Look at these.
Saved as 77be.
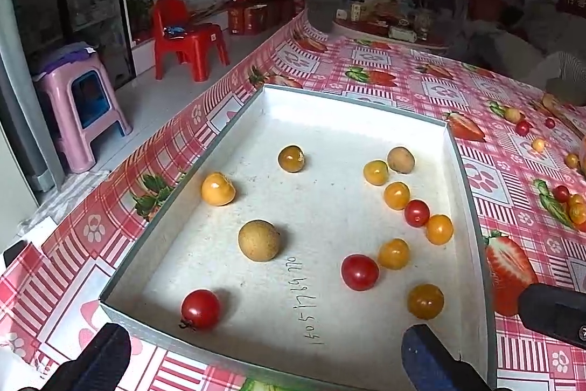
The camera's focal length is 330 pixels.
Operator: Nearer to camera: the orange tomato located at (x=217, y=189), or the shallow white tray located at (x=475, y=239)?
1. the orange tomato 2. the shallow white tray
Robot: 2. the shallow white tray
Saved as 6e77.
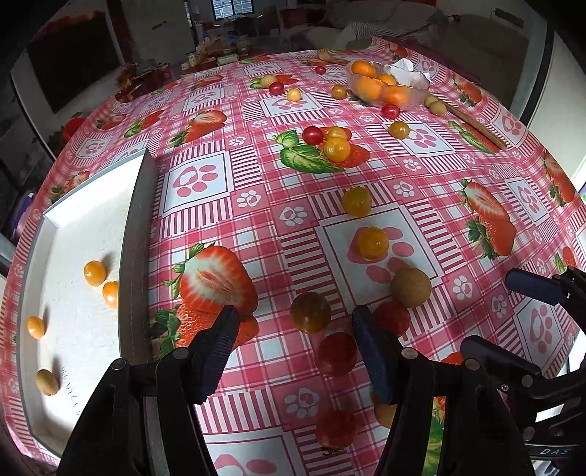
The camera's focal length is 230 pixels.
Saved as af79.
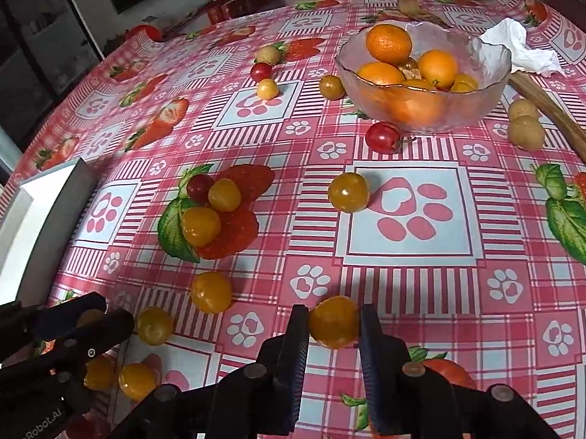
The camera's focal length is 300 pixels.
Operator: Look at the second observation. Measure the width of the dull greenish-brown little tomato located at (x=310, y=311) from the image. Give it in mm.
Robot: 22 millimetres
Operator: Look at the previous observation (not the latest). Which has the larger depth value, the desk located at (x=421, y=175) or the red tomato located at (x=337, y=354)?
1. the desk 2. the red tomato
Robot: 1. the desk
